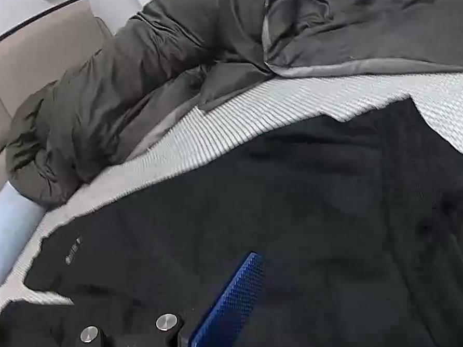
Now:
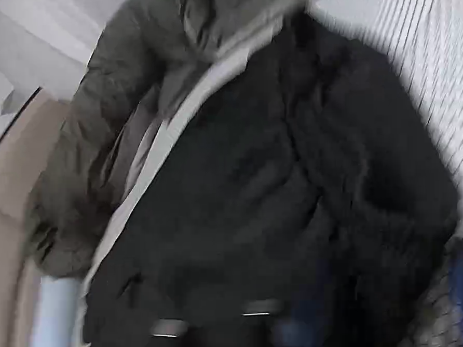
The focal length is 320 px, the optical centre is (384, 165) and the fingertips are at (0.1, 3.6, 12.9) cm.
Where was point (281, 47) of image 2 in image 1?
[387, 138]
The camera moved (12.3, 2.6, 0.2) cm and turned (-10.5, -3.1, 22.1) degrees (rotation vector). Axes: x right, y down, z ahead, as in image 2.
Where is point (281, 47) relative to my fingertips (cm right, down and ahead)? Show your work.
Same point in image 1: (387, 138)
Lens distortion: too large to triangulate
Depth ≈ 30.9 cm
Right of the camera ≈ -10.9 cm
Down from the camera ≈ -12.4 cm
Offset = (right, down, depth) − fingertips = (-10.9, -12.4, 30.9) − (0.1, 3.6, 12.9) = (-11.0, -16.0, 18.0) cm
Would the fingertips close on that exact spot? no
